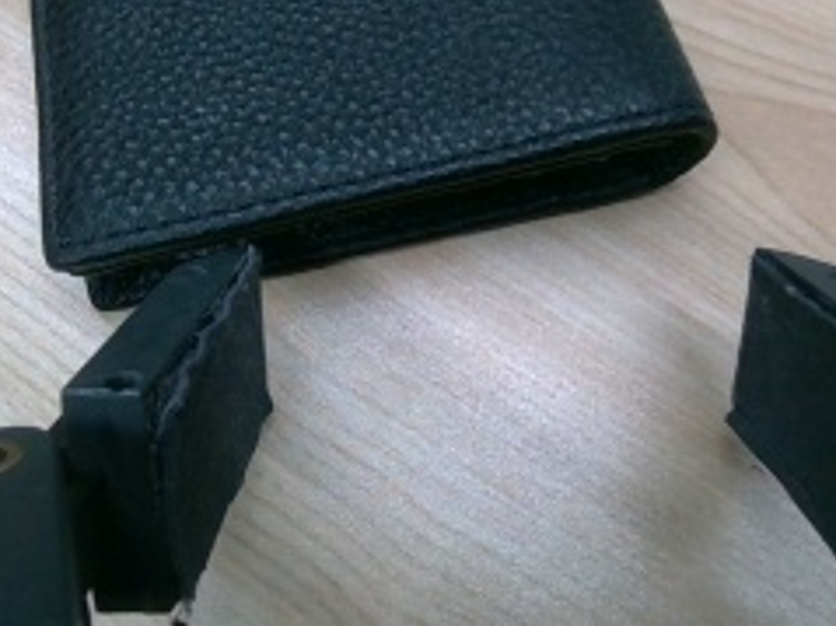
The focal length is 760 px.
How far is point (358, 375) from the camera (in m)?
0.108
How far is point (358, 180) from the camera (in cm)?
10.2
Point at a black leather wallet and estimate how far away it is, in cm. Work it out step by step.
Location: (362, 64)
Edges: (38, 70), (673, 34)
Size in the image = sqrt((673 - 38)**2 + (70 - 34)**2) = 636 px
True size ~ 9.4 cm
Distance from the camera = focal length * true size / size in the image = 760 * 9.4 / 636 = 11.2 cm
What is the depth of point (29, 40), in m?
0.128
